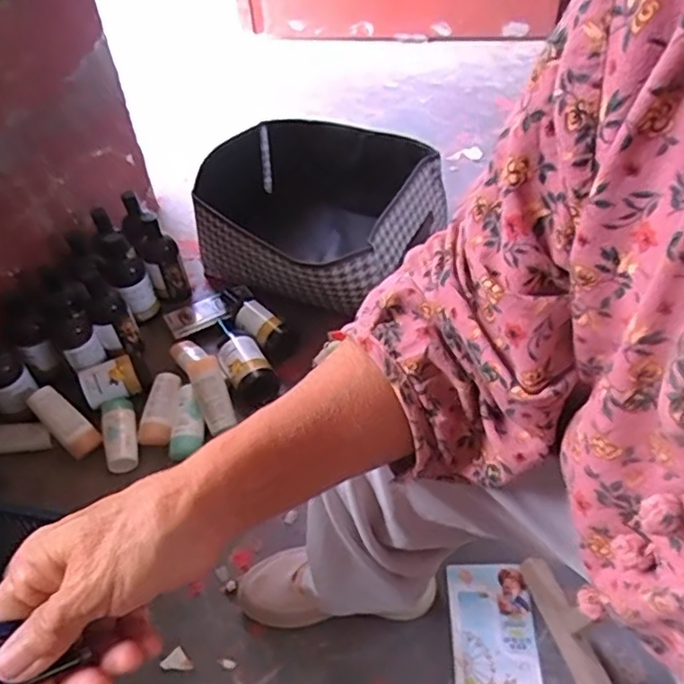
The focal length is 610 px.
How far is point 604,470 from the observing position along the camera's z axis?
272mm

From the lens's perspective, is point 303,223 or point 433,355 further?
point 303,223

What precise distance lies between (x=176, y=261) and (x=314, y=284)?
0.284 metres

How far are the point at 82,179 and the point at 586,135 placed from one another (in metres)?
1.062

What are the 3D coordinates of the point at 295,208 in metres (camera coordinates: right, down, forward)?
(-0.096, -0.277, 1.274)

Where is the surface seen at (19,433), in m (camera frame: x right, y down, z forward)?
(-0.491, 0.139, 0.932)

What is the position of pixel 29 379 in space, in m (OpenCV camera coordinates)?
(-0.480, 0.057, 0.940)

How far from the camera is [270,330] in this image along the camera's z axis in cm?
102.1

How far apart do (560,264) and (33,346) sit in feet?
2.915

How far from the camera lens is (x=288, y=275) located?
1018 mm

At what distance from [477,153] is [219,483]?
1.370 m

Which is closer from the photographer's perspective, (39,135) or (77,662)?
(77,662)

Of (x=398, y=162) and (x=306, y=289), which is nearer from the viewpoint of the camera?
(x=306, y=289)

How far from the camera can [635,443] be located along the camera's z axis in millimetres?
258

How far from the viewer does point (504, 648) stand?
71.9cm

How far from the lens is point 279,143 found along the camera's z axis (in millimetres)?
1283

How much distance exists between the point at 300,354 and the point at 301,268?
0.162 meters

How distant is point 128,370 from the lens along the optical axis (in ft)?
3.193

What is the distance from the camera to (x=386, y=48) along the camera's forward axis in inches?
83.06

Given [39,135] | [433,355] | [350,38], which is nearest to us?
[433,355]

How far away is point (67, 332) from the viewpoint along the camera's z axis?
0.991 metres

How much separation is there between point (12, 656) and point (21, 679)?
10 millimetres

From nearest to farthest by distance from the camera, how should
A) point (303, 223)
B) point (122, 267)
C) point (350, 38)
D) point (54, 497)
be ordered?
point (54, 497)
point (122, 267)
point (303, 223)
point (350, 38)
